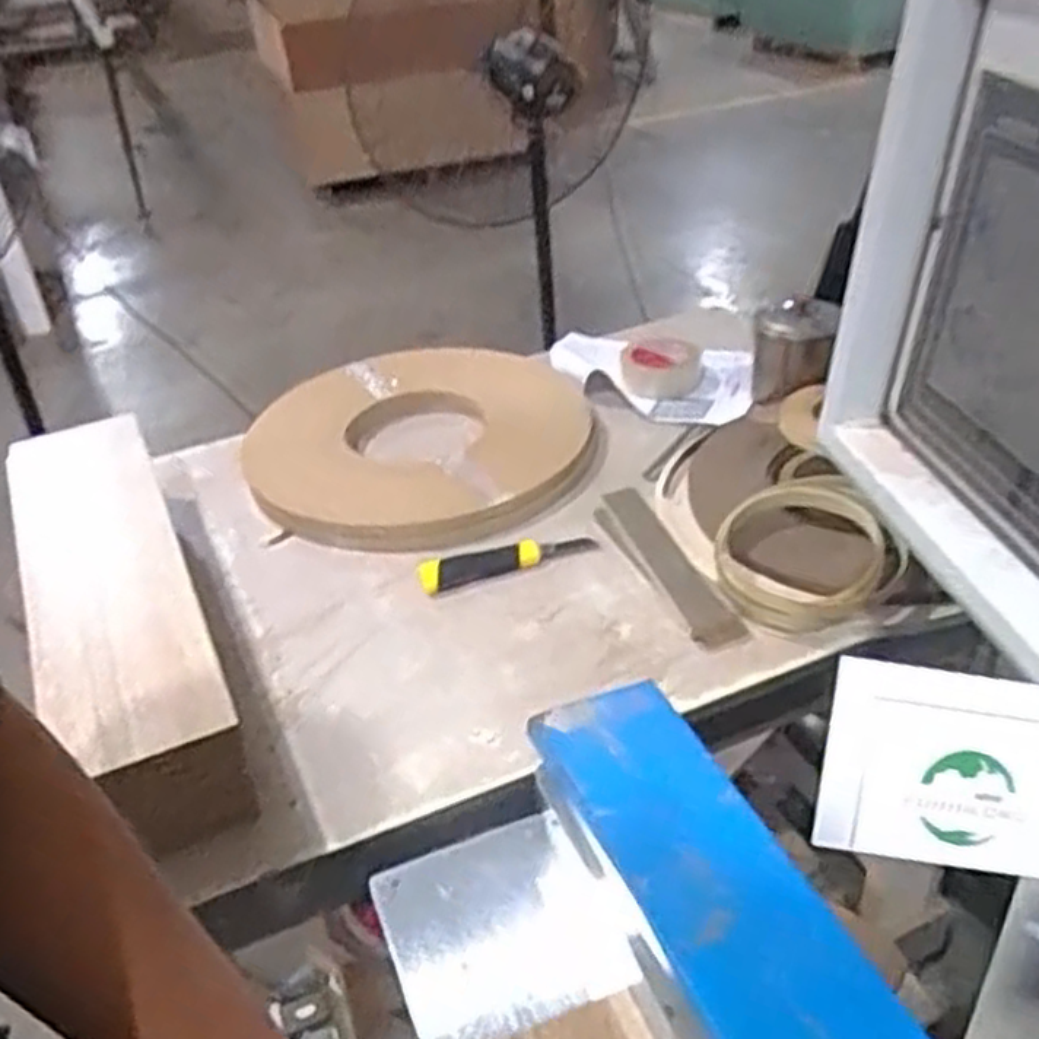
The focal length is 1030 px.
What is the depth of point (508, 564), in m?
1.046
